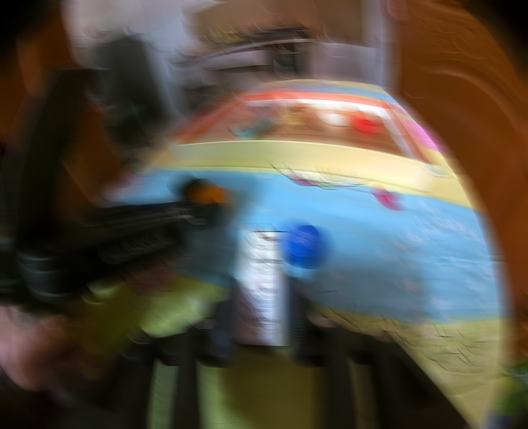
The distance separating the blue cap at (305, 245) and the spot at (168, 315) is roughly 10.8 cm.
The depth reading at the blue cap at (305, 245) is 12.9 cm.
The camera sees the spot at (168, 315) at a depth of 12.4 cm.
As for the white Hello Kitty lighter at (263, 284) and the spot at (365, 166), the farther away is the spot at (365, 166).
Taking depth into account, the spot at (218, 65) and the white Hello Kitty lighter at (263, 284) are 181.6 cm apart.
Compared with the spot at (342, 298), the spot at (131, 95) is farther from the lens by 157.6 cm.
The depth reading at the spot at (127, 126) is 184.0 cm.
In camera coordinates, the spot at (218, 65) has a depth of 123.0 cm.
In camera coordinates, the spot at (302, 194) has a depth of 17.7 cm.
